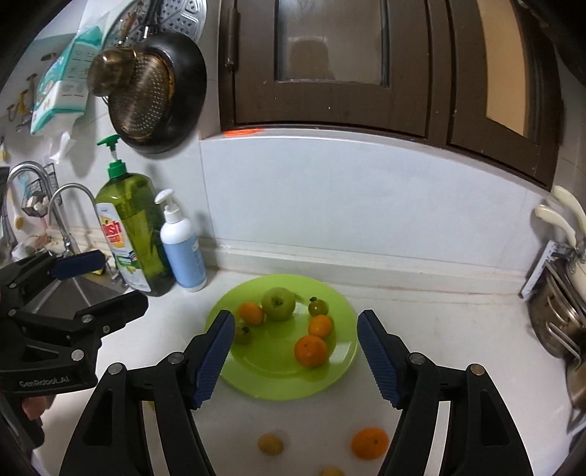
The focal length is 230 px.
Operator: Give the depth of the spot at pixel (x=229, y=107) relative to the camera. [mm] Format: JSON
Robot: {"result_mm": 334}
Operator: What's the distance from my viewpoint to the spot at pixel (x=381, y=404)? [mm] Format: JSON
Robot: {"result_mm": 223}
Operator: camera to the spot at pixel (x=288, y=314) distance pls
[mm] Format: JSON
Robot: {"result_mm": 315}
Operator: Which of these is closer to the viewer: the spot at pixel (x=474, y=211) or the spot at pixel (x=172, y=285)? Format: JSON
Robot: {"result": "spot at pixel (x=474, y=211)"}
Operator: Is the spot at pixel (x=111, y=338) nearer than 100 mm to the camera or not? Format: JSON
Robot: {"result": false}
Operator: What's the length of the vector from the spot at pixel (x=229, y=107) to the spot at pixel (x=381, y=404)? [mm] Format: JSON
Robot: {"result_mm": 517}
